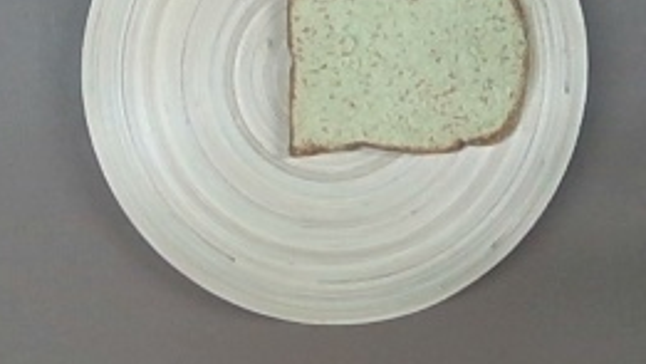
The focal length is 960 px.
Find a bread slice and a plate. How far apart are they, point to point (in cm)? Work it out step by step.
Bread slice: at (407, 58), depth ≈ 57.8 cm
Plate: at (352, 236), depth ≈ 59.9 cm
Difference in the image plane ≈ 11.4 cm
Depth difference = 59.9 - 57.8 = 2.1 cm
Straight-line distance = √(difference in the image plane² + depth difference²) = √(11.4² + 2.1²) = 11.6 cm
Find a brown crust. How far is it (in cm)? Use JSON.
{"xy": [513, 120], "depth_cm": 57.1}
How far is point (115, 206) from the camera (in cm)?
62.6
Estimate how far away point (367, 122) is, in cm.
58.5
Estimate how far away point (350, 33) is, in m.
0.583
